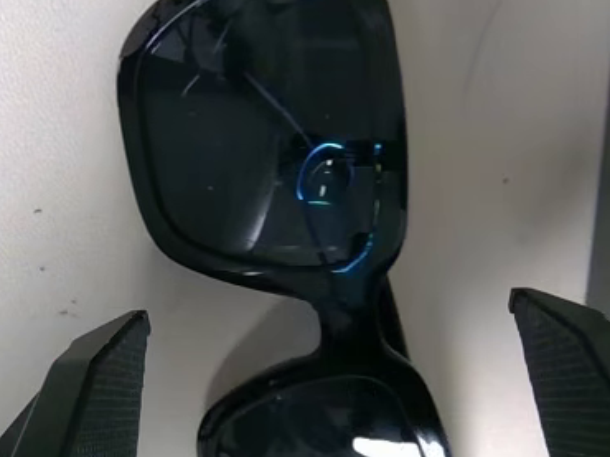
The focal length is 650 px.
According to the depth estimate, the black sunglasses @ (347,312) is 12.6 centimeters from the camera.
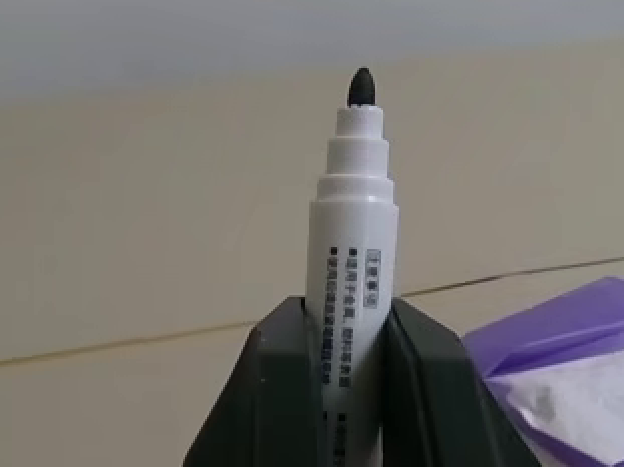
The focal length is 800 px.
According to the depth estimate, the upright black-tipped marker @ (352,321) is 12.0 centimeters from the camera.
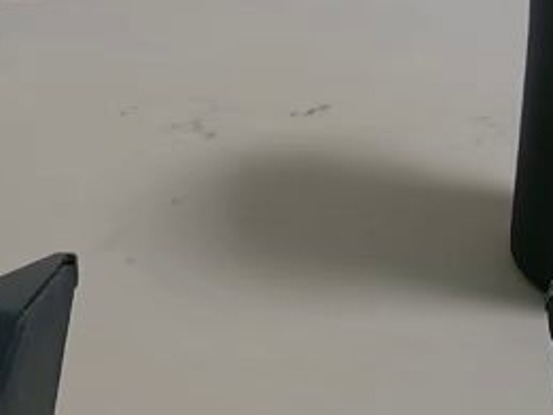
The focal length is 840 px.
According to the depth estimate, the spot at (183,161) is 34.9 centimeters from the camera.
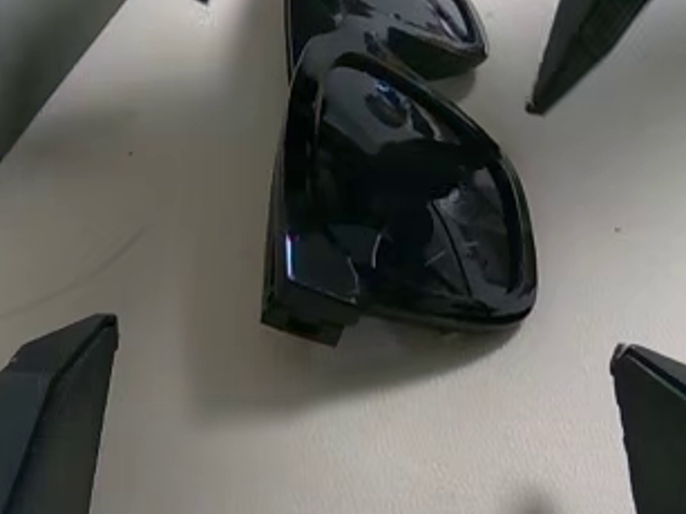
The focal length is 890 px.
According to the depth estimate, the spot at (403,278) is 15.0 centimeters from the camera.
